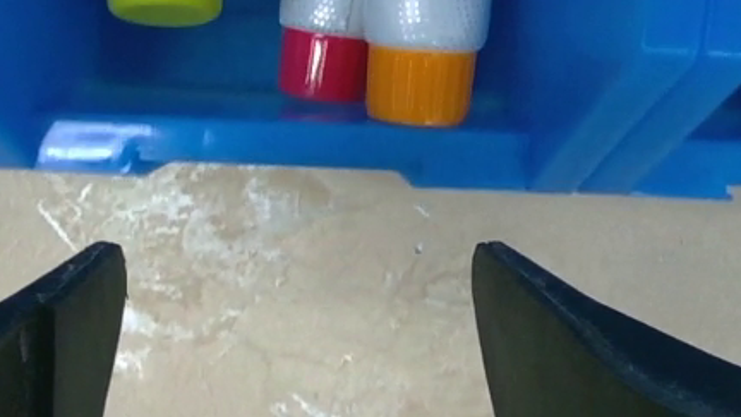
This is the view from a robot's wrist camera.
State the distance between the gripper fingertips and the blue bin at (594, 18). Measure in meters.
0.077
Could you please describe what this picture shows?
Two dark gripper fingers reach over a scuffed tan surface toward a blue plastic bin holding items with red, orange and yellow-green caps.
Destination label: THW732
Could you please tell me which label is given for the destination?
THW732
